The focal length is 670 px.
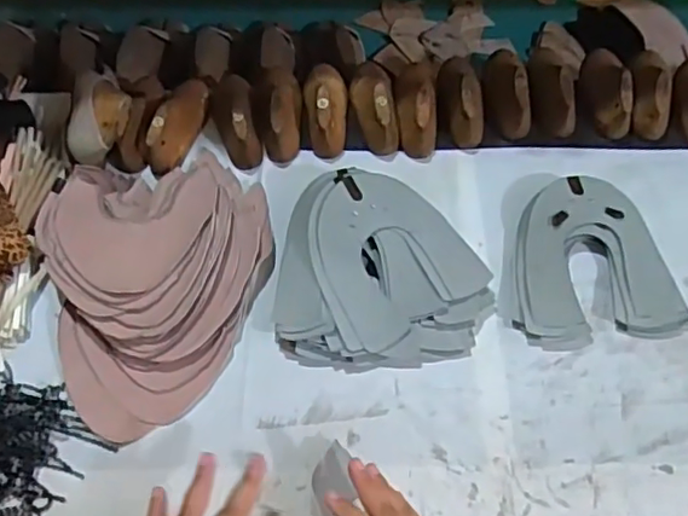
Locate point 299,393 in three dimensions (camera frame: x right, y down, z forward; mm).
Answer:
(-42, 128, 636)

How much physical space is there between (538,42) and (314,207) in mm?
588

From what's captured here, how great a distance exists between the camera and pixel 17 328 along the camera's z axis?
66.9 centimetres

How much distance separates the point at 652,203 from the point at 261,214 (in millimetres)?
429

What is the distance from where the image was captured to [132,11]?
3.681ft

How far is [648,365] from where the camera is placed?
25.70 inches

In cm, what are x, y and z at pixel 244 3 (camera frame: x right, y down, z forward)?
(-16.5, -42.5, 111.4)

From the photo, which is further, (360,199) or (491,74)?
(491,74)

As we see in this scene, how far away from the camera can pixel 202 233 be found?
67.5 cm

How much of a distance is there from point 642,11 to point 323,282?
0.797 meters

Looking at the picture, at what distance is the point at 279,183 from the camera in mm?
760

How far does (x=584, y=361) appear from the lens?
0.654 meters

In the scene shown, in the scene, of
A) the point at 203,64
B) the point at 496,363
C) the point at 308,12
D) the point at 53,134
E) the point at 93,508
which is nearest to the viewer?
the point at 93,508

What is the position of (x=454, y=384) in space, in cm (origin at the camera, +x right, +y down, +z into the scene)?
(10.4, 12.1, 64.0)

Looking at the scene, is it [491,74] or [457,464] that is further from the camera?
[491,74]

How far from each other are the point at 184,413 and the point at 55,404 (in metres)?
0.122

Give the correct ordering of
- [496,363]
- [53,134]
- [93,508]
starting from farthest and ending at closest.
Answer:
1. [53,134]
2. [496,363]
3. [93,508]

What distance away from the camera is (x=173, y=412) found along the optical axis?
2.071ft

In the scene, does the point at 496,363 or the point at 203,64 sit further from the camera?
the point at 203,64

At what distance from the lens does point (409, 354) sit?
2.117 ft

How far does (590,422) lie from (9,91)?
761mm

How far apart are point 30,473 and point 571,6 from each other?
1043mm

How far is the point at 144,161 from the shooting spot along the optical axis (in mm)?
771
